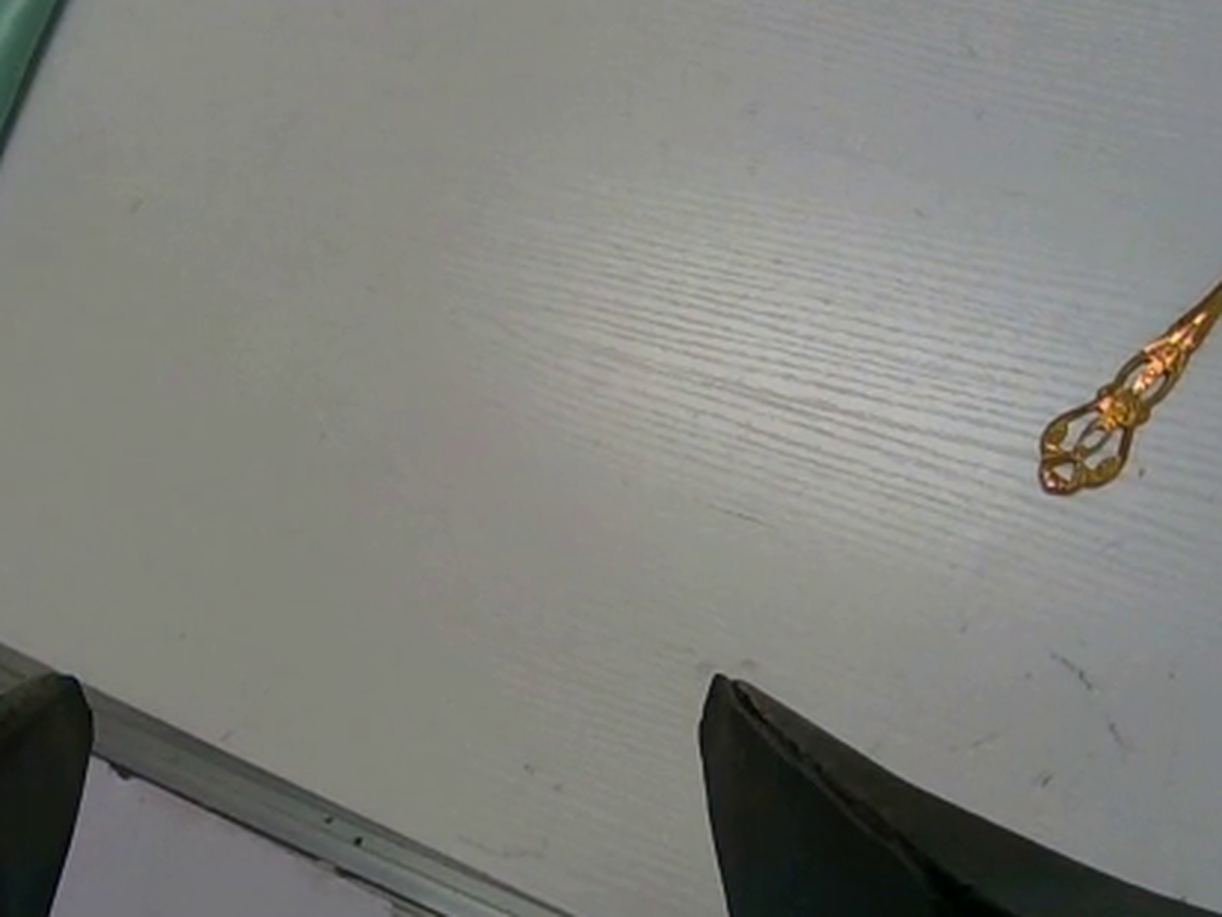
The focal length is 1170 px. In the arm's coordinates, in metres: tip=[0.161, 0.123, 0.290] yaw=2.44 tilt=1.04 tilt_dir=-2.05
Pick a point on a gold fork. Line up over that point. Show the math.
Gold fork: pixel (1084, 440)
Going straight down, the gripper lands at: (706, 702)
Error right in the image ≈ 0.123 m
Error up in the image ≈ 0.085 m
Image right, in the arm's axes = (cos(yaw), sin(yaw)) = (cos(2.44), sin(2.44)) = (-0.764, 0.645)
Image up, in the arm's axes = (-sin(yaw), cos(yaw)) = (-0.645, -0.764)
Move = error right × image right + error up × image up = 0.123 × (-0.764, 0.645) + 0.085 × (-0.645, -0.764) = (-0.149, 0.014) m
Goal = tip + move = (0.161, 0.123) + (-0.149, 0.014) = (0.012, 0.137) m
Length of the move = √((-0.149)² + 0.014²) = 0.150 m
Already lined up (within 0.02 m)? 0.150 ≥ 0.02, so no
